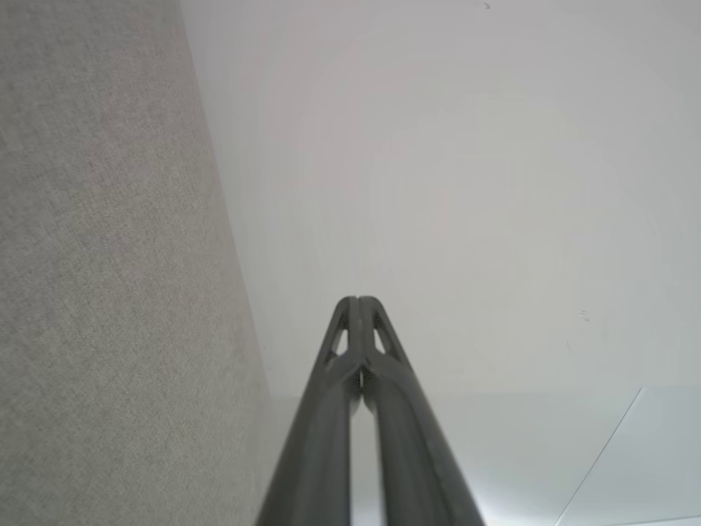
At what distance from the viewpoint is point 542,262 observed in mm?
597

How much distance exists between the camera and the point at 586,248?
0.572 meters

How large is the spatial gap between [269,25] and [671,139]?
0.556 metres

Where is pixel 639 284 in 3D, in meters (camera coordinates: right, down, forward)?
(0.492, 0.037, 0.596)

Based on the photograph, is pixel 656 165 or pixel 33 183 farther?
pixel 656 165

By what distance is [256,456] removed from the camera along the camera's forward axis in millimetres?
482

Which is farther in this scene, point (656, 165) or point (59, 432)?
point (656, 165)

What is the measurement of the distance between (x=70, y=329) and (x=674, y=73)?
651 millimetres

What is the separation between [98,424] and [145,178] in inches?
6.00

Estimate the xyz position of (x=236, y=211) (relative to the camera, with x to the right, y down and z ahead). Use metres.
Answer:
(-0.190, -0.087, 0.609)

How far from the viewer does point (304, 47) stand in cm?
45.9

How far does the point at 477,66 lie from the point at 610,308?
0.486m

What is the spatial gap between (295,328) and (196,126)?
0.494 meters

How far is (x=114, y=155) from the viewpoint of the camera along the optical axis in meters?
0.215

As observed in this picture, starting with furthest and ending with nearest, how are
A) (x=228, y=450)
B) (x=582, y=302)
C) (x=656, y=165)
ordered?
(x=582, y=302) → (x=656, y=165) → (x=228, y=450)

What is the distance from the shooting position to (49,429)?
0.169 m

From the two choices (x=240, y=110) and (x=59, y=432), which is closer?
(x=59, y=432)

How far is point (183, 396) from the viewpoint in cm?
28.6

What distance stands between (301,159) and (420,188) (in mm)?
184

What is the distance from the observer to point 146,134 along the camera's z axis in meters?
0.248

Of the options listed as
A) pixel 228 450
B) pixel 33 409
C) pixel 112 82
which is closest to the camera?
pixel 33 409

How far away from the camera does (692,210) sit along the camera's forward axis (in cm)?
51.1

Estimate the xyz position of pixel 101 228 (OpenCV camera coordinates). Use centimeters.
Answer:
(-13.9, -2.0, 20.3)
